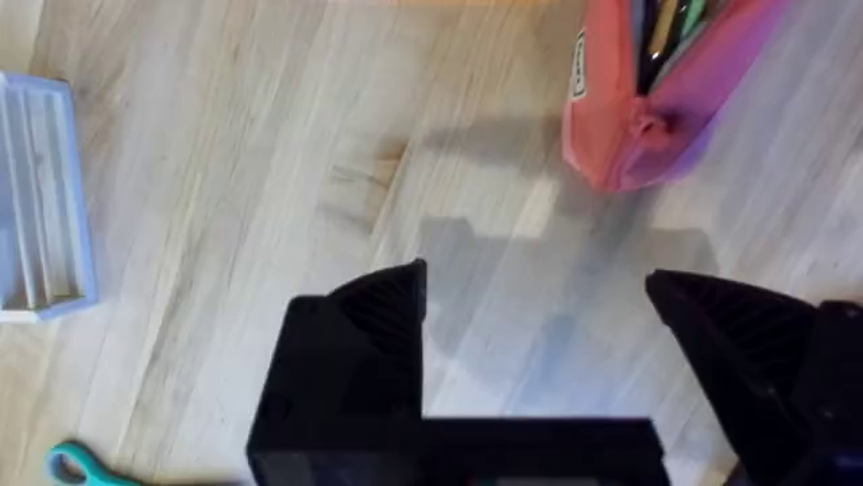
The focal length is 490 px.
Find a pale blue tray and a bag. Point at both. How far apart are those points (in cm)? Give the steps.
Pale blue tray: at (39, 196), depth ≈ 38.7 cm
Bag: at (662, 115), depth ≈ 22.8 cm
Difference in the image plane ≈ 41.5 cm
Depth difference = 38.7 - 22.8 = 15.9 cm
Straight-line distance = sqrt(difference in the image plane^2 + depth difference^2) = sqrt(41.5^2 + 15.9^2) = 44.4 cm
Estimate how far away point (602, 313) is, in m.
0.33
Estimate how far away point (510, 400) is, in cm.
34.8
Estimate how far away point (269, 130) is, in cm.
36.4
